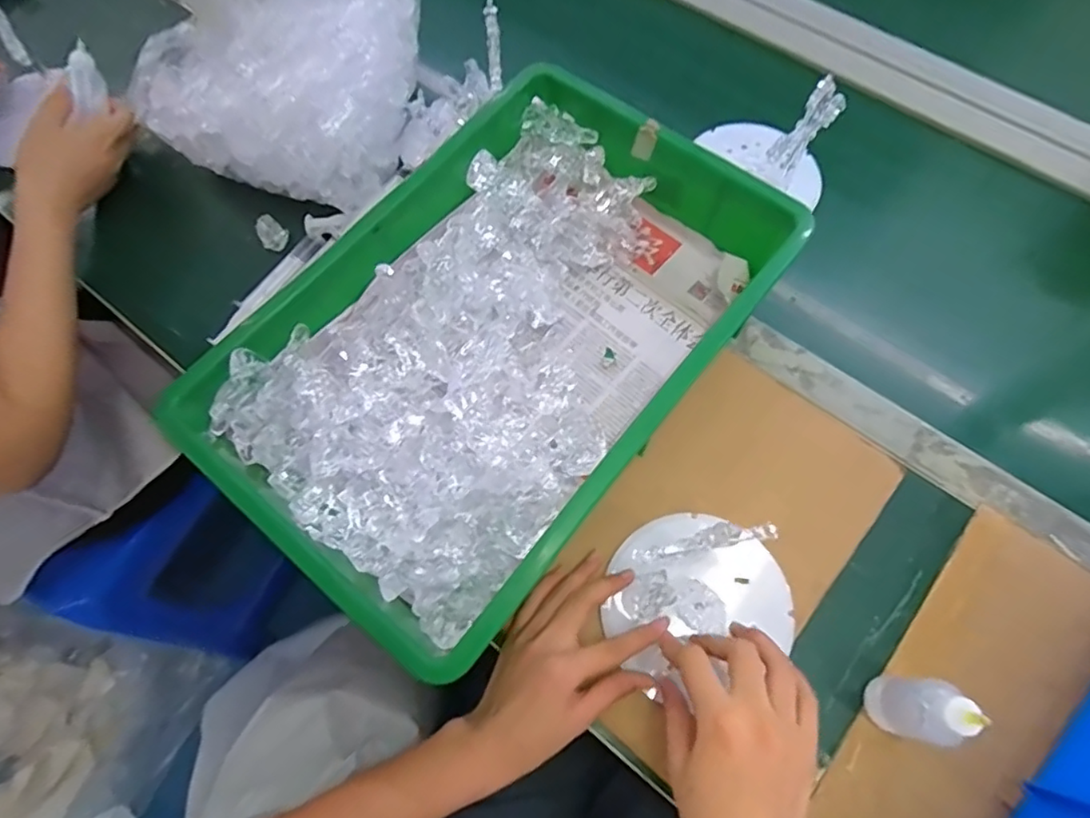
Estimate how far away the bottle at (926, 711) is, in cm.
36.0
